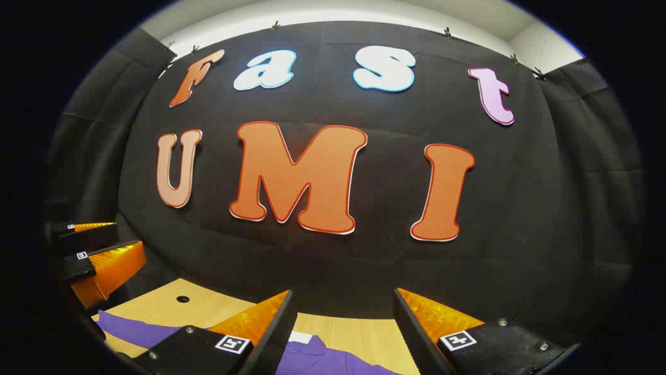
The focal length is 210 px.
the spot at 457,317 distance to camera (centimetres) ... 7
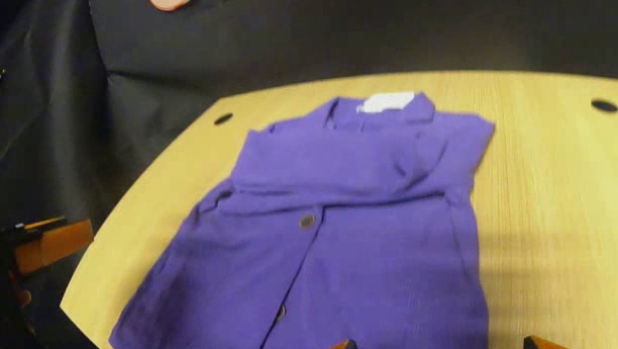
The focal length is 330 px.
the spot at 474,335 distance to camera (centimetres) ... 20
